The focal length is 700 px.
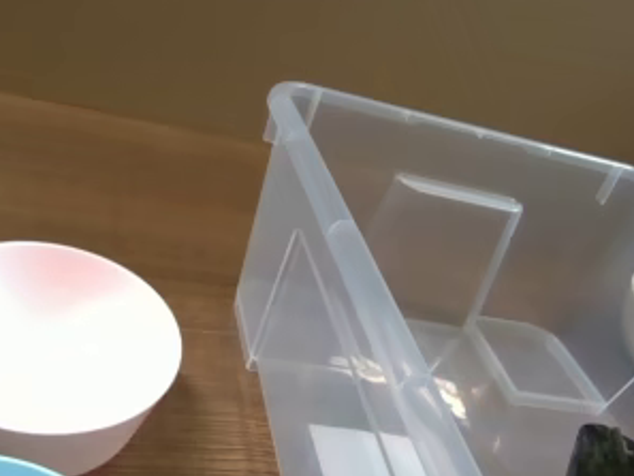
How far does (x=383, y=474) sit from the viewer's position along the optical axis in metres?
0.24

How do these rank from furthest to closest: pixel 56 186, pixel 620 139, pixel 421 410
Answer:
pixel 620 139 > pixel 56 186 > pixel 421 410

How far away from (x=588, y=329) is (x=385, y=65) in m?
0.28

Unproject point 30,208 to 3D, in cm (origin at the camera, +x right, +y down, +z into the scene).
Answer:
(-18.7, -1.9, 43.5)

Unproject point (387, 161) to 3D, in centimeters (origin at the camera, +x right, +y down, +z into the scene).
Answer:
(4.1, -4.6, 41.9)

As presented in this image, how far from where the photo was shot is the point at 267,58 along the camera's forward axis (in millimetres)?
601

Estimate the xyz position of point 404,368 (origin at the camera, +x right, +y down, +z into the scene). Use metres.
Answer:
(0.026, 0.039, 0.213)

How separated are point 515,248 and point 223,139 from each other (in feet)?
0.91

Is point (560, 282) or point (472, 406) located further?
point (560, 282)

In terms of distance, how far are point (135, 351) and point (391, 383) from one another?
6.11 inches

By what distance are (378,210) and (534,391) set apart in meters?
0.15

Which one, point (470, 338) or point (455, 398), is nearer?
point (455, 398)

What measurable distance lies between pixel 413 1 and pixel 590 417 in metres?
0.36

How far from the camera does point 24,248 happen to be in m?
0.32

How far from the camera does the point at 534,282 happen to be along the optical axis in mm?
503

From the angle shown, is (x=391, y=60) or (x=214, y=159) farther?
(x=391, y=60)

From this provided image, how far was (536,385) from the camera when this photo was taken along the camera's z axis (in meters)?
0.47

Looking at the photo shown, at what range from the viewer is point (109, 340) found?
33.3cm

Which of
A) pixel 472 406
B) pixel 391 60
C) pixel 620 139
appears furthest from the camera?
pixel 620 139

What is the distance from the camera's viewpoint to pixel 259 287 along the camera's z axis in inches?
15.04

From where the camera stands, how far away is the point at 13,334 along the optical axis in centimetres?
32.7

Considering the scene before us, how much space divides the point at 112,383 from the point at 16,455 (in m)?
0.08

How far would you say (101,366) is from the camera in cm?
33.0
